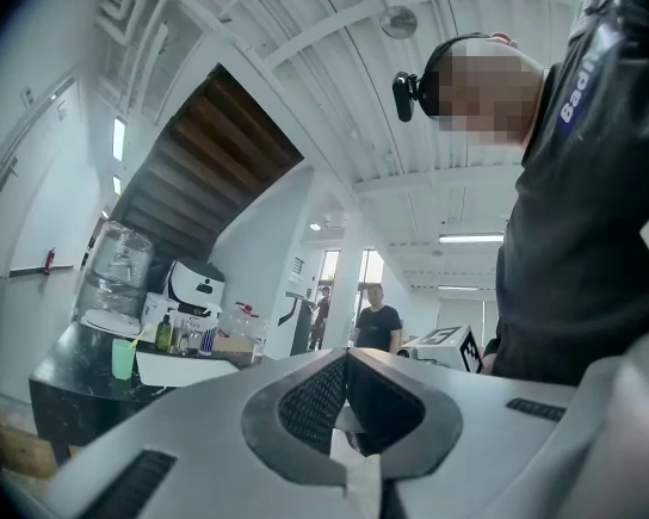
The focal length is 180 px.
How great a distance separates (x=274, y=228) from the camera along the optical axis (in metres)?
1.86

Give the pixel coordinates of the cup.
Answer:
(123, 359)

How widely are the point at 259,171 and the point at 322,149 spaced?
32.29 inches

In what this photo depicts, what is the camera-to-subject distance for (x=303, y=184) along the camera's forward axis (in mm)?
1914

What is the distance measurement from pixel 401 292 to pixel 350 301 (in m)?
2.86

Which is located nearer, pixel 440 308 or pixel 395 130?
pixel 395 130

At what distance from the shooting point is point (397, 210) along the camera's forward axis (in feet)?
8.29

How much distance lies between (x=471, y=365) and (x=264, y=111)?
2.26m

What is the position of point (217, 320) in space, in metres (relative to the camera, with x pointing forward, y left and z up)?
(0.844, 0.551, -0.311)

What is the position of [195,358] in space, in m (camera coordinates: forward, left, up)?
(0.678, 0.594, -0.446)

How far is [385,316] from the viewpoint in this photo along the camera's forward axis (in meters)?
1.78

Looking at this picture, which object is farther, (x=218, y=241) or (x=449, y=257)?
(x=449, y=257)

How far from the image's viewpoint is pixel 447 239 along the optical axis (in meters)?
2.19

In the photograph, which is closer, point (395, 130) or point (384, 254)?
point (395, 130)

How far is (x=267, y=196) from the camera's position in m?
2.23

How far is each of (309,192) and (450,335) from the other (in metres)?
1.85

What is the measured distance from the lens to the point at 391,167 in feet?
6.10

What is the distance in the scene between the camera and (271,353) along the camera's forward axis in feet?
5.20
